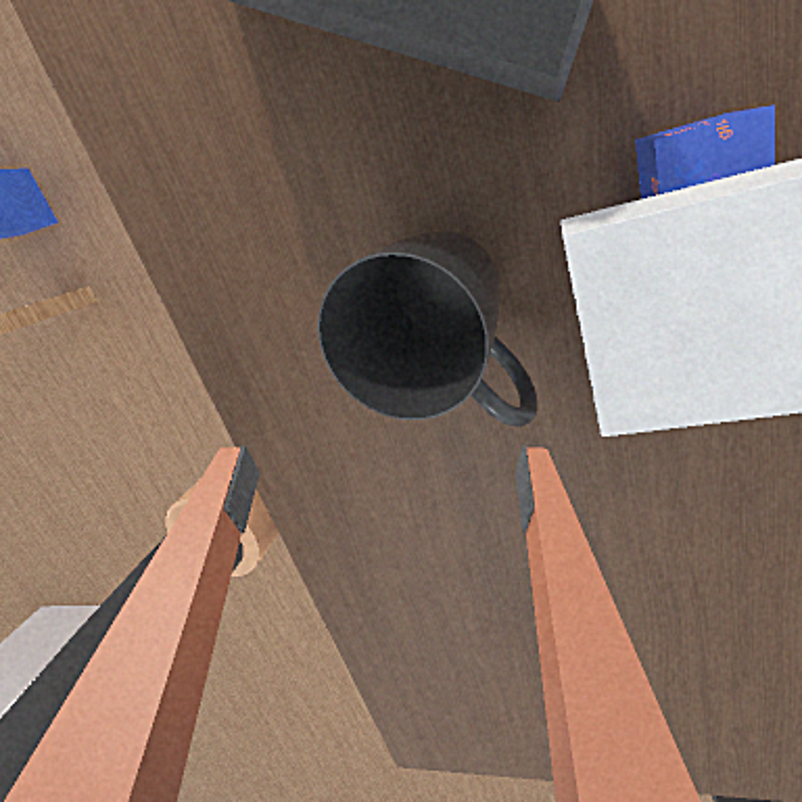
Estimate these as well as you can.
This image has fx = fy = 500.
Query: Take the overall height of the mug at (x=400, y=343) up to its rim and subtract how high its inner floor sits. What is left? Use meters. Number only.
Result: 0.096
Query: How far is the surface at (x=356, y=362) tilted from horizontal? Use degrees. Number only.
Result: 89
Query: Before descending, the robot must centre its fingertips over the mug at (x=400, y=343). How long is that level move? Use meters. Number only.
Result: 0.021
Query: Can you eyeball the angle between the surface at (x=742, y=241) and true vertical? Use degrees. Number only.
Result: 58
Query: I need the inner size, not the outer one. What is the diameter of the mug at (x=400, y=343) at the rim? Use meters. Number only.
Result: 0.076
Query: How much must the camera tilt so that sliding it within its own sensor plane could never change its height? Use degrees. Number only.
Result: 32
